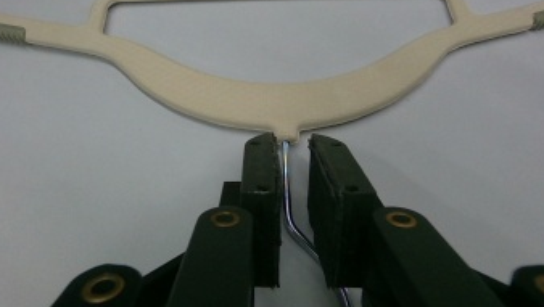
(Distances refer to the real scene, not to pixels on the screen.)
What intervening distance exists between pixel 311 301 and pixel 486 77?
10.3cm

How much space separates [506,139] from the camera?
0.119m

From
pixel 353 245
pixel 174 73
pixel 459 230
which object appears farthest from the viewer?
pixel 174 73

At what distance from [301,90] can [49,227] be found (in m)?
0.093

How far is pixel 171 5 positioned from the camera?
0.146m

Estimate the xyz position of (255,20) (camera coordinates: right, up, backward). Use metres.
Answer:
(-0.007, 0.055, -0.142)

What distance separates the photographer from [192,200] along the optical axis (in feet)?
0.358

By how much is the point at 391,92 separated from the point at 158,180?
0.086 metres

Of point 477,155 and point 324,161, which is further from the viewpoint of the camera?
point 477,155

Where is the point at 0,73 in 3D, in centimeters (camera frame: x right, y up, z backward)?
(-10.4, 3.1, -13.0)

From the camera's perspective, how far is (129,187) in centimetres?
11.1

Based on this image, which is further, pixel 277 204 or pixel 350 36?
pixel 350 36

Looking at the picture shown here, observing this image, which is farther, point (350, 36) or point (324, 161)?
point (350, 36)

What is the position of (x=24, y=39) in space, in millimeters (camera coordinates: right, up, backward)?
(-98, 45, -133)

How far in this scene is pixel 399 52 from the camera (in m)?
0.134

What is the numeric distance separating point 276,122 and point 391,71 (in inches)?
1.91

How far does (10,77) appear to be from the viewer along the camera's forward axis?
0.423ft

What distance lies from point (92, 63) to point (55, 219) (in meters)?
0.061

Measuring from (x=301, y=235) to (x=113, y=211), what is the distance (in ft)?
0.191

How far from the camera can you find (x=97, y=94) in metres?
0.126

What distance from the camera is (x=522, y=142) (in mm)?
119

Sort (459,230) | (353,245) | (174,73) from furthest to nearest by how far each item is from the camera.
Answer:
(174,73) → (459,230) → (353,245)

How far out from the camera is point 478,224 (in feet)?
0.350
